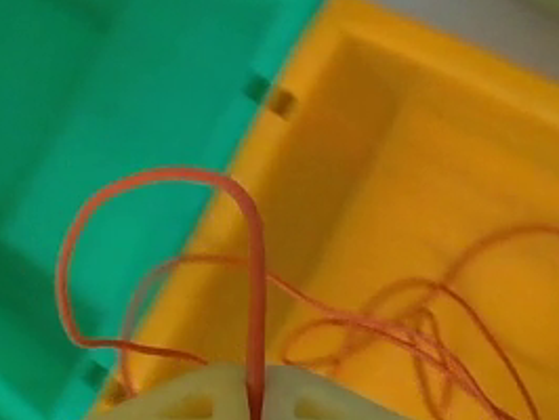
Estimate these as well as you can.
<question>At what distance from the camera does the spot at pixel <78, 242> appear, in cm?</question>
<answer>32</answer>
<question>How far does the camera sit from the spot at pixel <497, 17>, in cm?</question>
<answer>28</answer>
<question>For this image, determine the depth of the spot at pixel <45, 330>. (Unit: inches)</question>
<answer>13</answer>
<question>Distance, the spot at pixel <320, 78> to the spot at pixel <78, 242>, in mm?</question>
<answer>145</answer>
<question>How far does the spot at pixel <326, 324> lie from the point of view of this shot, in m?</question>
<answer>0.28</answer>
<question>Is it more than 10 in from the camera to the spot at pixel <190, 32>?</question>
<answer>yes</answer>
